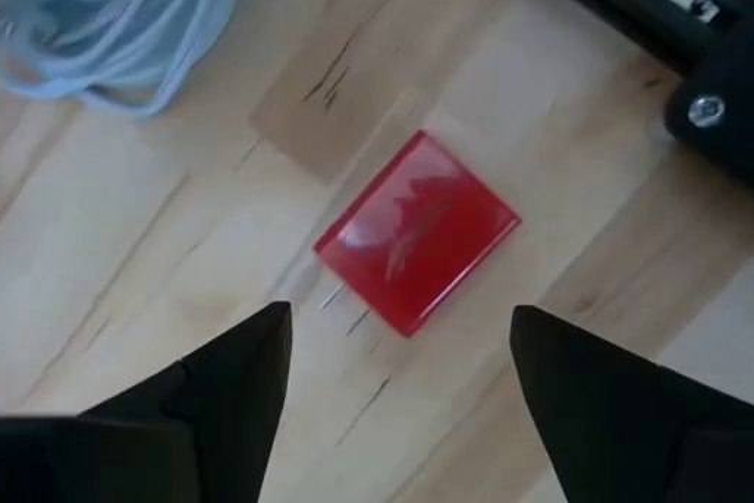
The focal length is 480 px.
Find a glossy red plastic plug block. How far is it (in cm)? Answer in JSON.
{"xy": [424, 223], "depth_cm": 16.4}
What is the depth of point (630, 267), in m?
0.173
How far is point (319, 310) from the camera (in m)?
0.195
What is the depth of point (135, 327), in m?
0.209
